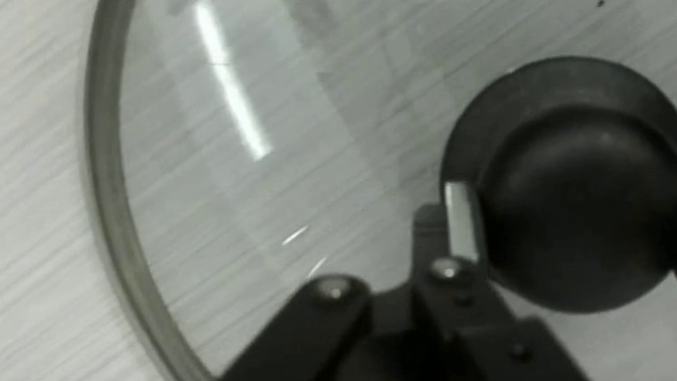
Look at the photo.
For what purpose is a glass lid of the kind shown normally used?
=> It is normally used to cover a pot or pan during cooking.
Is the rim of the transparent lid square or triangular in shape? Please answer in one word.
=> Neither; round.
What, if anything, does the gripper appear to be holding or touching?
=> The gripper appears to be touching the side of the black handle on the lid.
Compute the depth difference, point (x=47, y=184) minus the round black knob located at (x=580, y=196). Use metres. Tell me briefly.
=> By about 0.080 meters.
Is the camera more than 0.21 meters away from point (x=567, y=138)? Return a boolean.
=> false
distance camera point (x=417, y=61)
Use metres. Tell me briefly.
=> The depth is 0.202 meters.
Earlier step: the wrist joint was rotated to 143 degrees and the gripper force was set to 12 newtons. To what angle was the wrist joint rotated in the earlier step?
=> 143 degrees
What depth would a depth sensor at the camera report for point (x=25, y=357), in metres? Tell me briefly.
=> It's 0.248 meters away.
